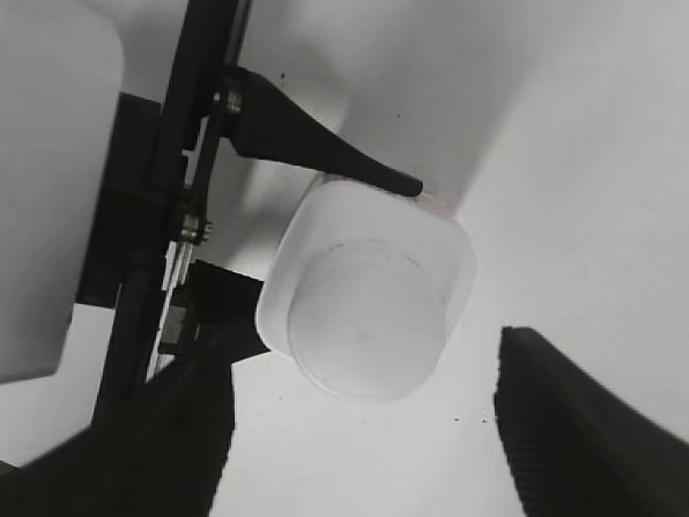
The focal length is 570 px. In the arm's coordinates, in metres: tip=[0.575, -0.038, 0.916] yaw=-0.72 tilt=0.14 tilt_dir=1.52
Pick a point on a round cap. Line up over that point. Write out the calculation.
Round cap: at (367, 322)
Going straight down, the gripper lands at: (371, 339)
Offset right in the picture ≈ -0.001 m
Offset up in the picture ≈ 0.004 m
Picture right, in the arm's axes = (cos(yaw), sin(yaw)) = (cos(-0.72), sin(-0.72)) = (0.752, -0.659)
Picture up, in the arm's axes = (-sin(yaw), cos(yaw)) = (0.659, 0.752)
Move = offset right × picture right + offset up × picture up = -0.001 × (0.752, -0.659) + 0.004 × (0.659, 0.752) = (0.002, 0.004) m
New position = tip + move = (0.575, -0.038) + (0.002, 0.004) = (0.577, -0.034) m
Length of the move = √(0.002² + 0.004²) = 0.004 m
Lined up already (within 0.02 m)? 0.004 < 0.02, so yes
